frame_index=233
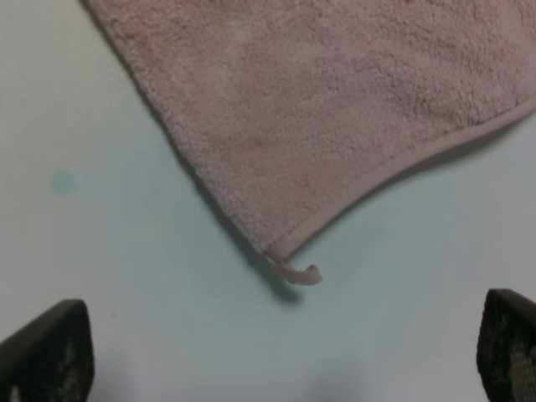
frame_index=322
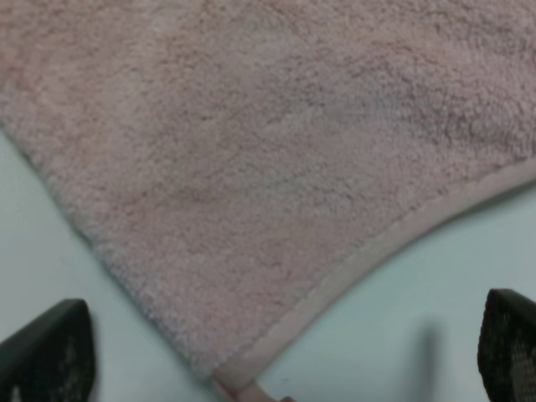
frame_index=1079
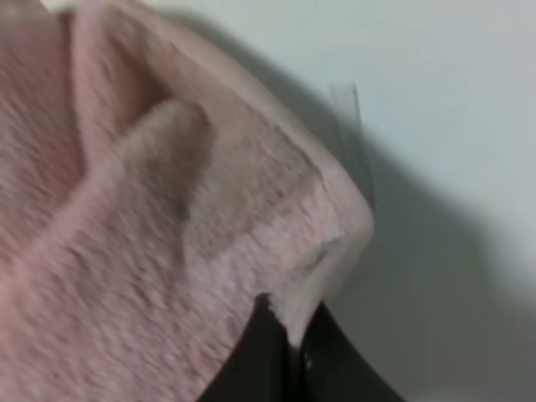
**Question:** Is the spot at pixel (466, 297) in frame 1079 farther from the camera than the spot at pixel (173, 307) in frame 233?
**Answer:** no

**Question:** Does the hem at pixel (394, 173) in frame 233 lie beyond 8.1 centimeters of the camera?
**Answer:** yes

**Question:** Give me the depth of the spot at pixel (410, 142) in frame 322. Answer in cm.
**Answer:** 13

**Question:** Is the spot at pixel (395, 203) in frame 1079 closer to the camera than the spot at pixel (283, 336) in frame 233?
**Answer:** yes

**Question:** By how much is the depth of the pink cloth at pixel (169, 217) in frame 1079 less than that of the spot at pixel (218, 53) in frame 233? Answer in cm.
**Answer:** 4

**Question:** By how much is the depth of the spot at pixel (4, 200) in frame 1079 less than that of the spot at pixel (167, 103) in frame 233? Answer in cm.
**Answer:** 3

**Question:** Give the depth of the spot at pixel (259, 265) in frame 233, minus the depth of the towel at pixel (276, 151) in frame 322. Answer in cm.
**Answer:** 9

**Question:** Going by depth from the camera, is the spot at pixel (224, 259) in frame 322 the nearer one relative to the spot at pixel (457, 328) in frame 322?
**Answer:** yes

